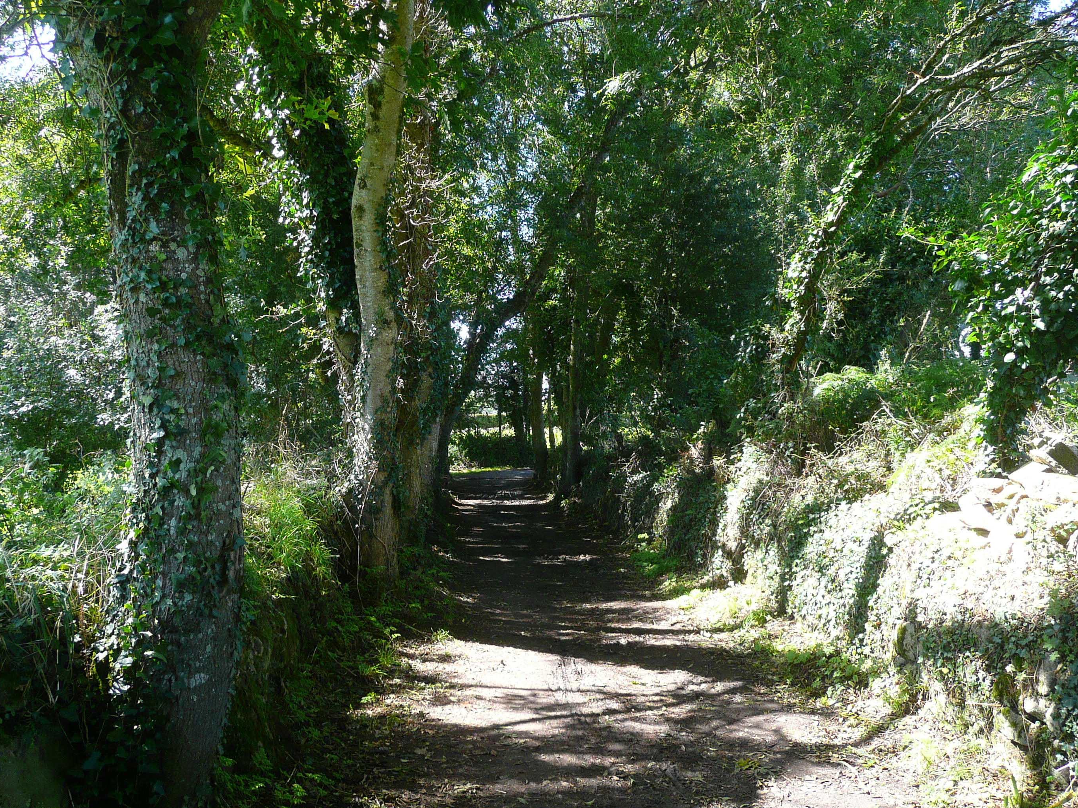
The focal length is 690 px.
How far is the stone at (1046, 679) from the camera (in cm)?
422.3
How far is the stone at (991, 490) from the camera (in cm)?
573.0
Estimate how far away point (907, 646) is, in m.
5.566
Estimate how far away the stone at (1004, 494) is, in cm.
544.1
